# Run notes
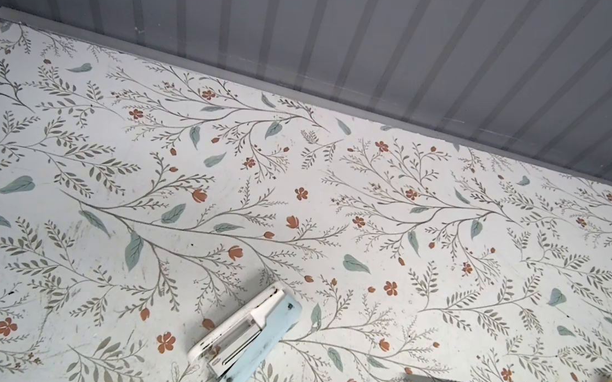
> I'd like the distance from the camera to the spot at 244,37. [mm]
About 518 millimetres
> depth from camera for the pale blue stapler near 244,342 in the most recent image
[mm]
About 307 millimetres
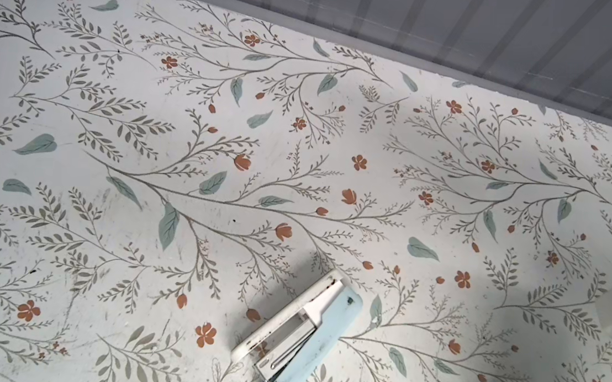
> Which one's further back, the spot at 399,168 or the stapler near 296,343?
The spot at 399,168
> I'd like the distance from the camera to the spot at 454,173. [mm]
About 405 millimetres
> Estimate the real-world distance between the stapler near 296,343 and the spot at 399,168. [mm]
About 205 millimetres
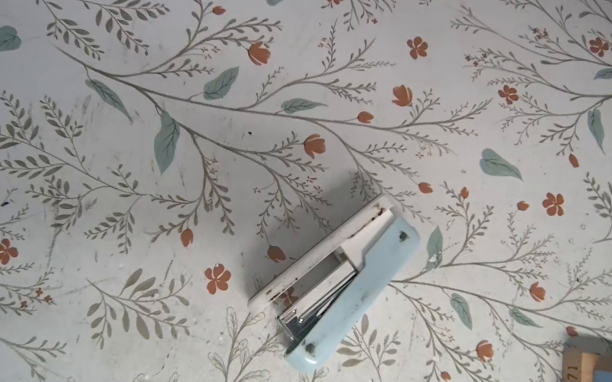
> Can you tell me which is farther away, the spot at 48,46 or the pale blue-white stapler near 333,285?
The spot at 48,46
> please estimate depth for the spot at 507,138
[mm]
About 282 millimetres
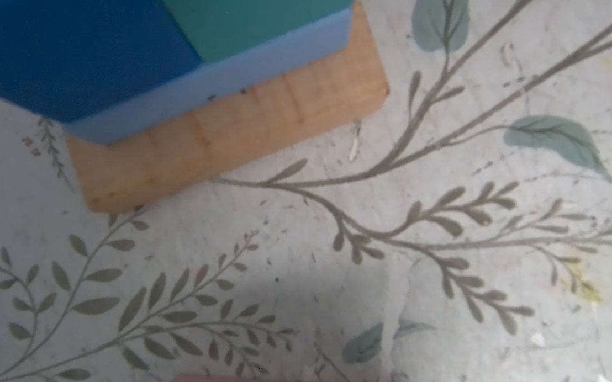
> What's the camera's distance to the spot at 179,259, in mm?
About 99 millimetres
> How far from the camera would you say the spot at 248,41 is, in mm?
About 69 millimetres
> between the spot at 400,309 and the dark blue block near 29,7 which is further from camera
The spot at 400,309
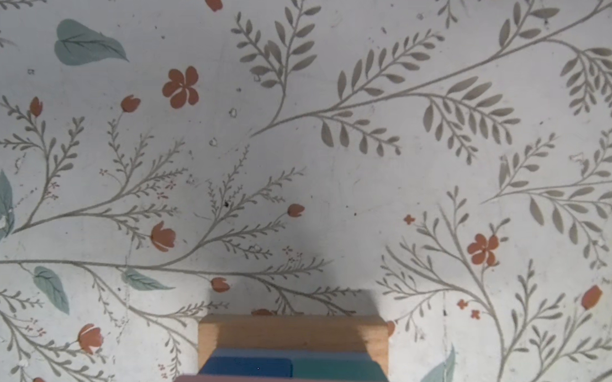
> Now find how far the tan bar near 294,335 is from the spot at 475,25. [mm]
About 139 millimetres
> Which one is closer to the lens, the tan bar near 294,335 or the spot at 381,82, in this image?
The tan bar near 294,335
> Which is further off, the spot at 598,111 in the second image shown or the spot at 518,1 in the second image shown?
The spot at 598,111 in the second image shown
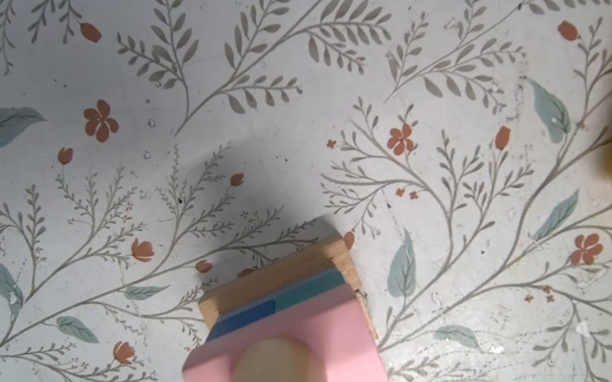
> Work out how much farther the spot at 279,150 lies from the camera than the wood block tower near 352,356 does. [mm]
About 69 millimetres
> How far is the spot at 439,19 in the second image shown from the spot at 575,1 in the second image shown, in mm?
About 132 millimetres
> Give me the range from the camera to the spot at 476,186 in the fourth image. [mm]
About 99 millimetres
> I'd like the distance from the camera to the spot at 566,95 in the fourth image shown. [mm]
About 101 millimetres
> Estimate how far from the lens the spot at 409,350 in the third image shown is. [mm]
About 228 millimetres
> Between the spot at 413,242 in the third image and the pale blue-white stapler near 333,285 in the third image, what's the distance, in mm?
About 53 millimetres
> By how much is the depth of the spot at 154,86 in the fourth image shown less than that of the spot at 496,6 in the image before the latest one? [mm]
95 millimetres
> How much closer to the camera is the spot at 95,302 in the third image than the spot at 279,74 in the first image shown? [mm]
346 millimetres
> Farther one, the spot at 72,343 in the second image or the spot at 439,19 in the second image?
The spot at 439,19 in the second image
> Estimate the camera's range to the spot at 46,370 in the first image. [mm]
About 276 millimetres
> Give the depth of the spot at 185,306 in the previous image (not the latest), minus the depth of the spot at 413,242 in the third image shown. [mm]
-64 millimetres
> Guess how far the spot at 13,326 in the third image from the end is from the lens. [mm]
About 97 millimetres
